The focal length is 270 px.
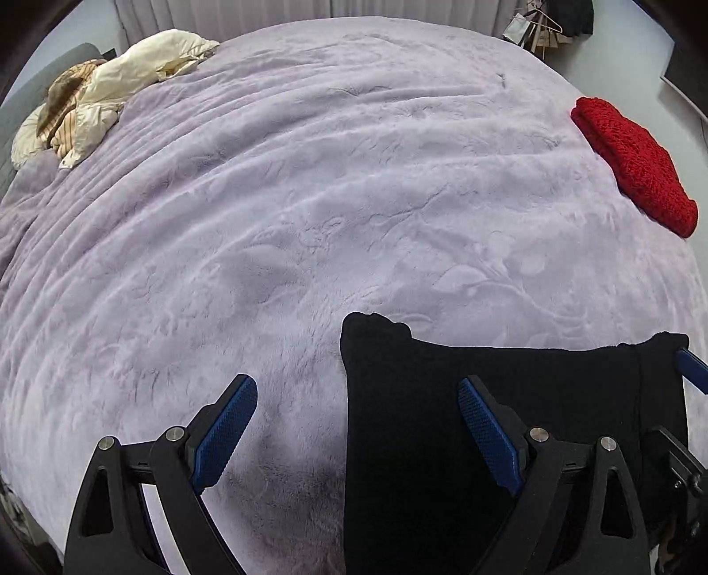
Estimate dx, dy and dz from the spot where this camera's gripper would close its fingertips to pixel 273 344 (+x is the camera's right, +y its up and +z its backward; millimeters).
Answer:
(-49, 8, -29)

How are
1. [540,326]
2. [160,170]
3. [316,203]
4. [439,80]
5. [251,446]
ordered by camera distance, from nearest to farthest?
[251,446] → [540,326] → [316,203] → [160,170] → [439,80]

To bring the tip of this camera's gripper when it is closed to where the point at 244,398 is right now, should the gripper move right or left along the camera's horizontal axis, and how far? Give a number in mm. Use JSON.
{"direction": "left", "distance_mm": 46}

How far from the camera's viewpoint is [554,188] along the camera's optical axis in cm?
20.6

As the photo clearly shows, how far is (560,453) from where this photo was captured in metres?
0.055

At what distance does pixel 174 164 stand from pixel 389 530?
37.0cm

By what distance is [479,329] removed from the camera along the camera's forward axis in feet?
0.527

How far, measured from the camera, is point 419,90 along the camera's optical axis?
28.2cm

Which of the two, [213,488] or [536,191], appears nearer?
[213,488]

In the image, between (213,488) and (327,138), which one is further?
(327,138)

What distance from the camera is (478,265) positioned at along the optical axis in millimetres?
181

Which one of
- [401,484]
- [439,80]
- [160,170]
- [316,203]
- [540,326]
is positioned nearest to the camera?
[401,484]

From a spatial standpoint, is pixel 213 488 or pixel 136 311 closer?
pixel 213 488

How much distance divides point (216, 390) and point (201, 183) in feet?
0.652

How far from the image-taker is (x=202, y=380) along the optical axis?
15.0 cm

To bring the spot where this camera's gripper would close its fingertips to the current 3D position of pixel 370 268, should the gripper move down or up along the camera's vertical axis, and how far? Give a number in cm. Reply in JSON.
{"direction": "up", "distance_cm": 5.6}

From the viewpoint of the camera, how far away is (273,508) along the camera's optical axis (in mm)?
116

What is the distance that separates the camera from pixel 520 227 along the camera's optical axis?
0.194 m

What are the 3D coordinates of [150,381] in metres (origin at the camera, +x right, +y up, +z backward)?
(-0.146, -0.057, -0.149)

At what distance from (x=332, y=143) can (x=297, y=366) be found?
0.203 meters

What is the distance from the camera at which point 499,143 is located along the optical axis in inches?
9.10

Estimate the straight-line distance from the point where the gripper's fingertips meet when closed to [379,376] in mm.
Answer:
16

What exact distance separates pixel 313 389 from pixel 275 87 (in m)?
0.407

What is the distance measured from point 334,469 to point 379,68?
0.492m

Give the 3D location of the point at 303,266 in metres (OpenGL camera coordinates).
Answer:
(-0.035, 0.023, -0.180)

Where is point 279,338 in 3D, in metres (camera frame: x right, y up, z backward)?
(-0.046, -0.023, -0.161)

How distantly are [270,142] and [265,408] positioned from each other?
25.4cm
